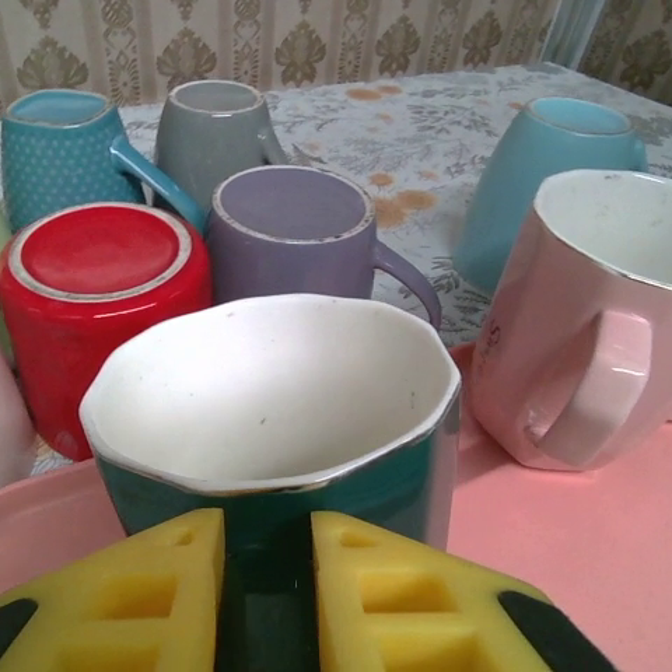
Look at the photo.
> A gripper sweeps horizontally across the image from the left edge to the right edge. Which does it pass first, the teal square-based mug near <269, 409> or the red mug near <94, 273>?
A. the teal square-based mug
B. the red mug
B
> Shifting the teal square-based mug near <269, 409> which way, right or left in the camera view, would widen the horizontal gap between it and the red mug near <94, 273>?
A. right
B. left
A
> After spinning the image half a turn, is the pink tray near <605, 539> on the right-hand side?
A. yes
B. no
B
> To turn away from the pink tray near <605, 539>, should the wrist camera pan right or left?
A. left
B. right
A
